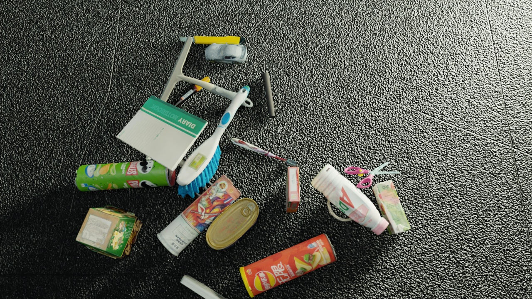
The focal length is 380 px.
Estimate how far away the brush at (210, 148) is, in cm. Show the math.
Edges: (250, 88), (178, 184)
Physical size across the view ≈ 30.2 cm
Size in the image = √((250 - 178)² + (184 - 88)²) = 120 px
Depth = focal length × physical size / size in the image = 380 × 30.2 / 120 = 95.6 cm
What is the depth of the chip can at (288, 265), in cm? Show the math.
Edges: (244, 283), (333, 247)
Physical size across the view ≈ 22.1 cm
Size in the image = √((333 - 244)² + (283 - 247)²) = 96 px
Depth = focal length × physical size / size in the image = 380 × 22.1 / 96 = 87.5 cm
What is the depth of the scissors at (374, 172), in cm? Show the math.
Edges: (344, 170), (399, 173)
Physical size across the view ≈ 13.4 cm
Size in the image = √((399 - 344)² + (173 - 170)²) = 55 px
Depth = focal length × physical size / size in the image = 380 × 13.4 / 55 = 92.6 cm
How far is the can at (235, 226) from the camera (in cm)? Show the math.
Edges: (208, 245), (255, 202)
Physical size across the view ≈ 15.6 cm
Size in the image = √((255 - 208)² + (245 - 202)²) = 64 px
Depth = focal length × physical size / size in the image = 380 × 15.6 / 64 = 92.6 cm
